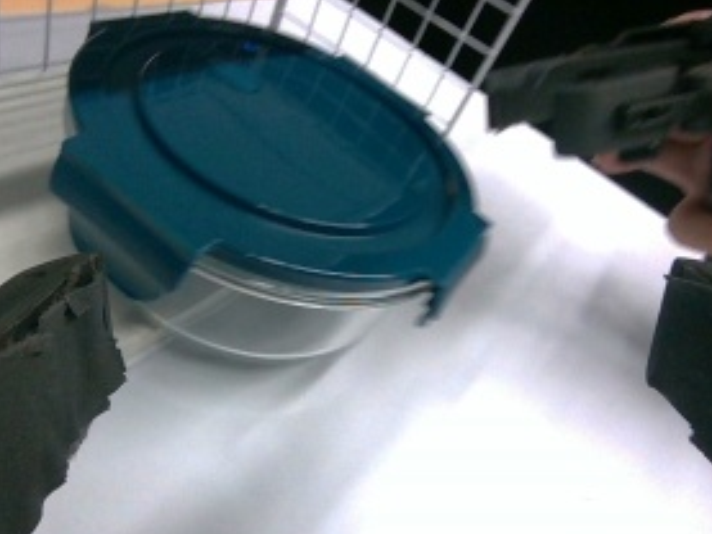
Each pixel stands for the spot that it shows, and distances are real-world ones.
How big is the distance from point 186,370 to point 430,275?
0.328 feet

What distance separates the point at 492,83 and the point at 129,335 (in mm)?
175

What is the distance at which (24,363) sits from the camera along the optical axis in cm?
6.2

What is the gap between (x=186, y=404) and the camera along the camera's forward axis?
200 mm

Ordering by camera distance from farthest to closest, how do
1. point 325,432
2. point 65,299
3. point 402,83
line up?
point 402,83
point 325,432
point 65,299

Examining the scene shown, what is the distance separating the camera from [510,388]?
10.83 inches

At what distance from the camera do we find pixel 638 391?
1.034 ft

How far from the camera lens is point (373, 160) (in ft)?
0.704

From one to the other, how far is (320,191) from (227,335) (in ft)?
0.244

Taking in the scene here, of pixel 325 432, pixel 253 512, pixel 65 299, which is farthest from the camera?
pixel 325 432

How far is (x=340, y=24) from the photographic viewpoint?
51.8 cm

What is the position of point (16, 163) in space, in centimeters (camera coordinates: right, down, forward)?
(-14.2, -4.4, 22.5)

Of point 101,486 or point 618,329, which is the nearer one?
point 101,486

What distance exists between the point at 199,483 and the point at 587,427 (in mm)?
190

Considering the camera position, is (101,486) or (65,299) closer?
(65,299)

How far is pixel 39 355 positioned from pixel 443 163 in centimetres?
18.0

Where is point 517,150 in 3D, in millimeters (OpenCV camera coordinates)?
(138, -100, 483)

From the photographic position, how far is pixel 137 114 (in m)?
0.175

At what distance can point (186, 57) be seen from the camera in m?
0.207

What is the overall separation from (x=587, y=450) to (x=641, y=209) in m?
0.308

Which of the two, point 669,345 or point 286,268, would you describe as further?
point 286,268

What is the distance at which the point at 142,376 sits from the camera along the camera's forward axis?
0.200 m

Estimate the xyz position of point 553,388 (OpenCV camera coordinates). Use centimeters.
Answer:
(10.0, 6.2, 28.8)
